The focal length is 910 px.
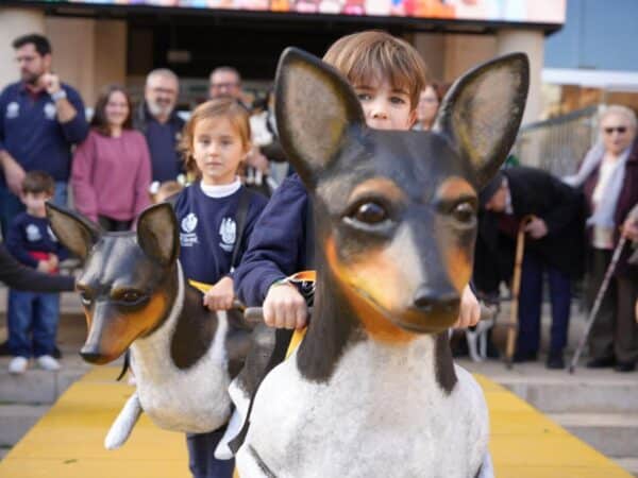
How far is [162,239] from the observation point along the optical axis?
255 centimetres

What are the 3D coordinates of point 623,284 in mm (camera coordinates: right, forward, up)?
(2030, 6070, -301)

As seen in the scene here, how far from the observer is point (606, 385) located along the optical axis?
18.6 ft

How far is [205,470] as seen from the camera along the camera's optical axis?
3029 mm

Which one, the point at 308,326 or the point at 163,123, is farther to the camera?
the point at 163,123

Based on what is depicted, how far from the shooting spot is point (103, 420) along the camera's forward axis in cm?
465

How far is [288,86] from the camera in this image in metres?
1.61

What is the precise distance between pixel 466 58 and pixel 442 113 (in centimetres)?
986

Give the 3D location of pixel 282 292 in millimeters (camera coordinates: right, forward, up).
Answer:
(-74, 1828, -108)

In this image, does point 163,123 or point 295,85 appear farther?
point 163,123

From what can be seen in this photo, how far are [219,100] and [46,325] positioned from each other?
2841 millimetres

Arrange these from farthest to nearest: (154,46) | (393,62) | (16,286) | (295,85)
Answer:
(154,46), (16,286), (393,62), (295,85)

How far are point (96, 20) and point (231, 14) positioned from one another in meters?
2.85

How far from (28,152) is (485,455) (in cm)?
485

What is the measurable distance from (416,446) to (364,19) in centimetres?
808

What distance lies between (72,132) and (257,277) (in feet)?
13.7

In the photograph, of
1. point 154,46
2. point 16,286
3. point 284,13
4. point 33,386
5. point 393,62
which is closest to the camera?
point 393,62

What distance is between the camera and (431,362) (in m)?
1.67

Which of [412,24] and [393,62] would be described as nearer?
[393,62]

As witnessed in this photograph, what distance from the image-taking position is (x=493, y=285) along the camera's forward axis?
21.5 ft

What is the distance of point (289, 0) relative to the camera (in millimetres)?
9180

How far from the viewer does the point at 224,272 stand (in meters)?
3.11

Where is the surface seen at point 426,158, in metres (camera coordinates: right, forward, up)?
(0.18, 1.55, 0.14)
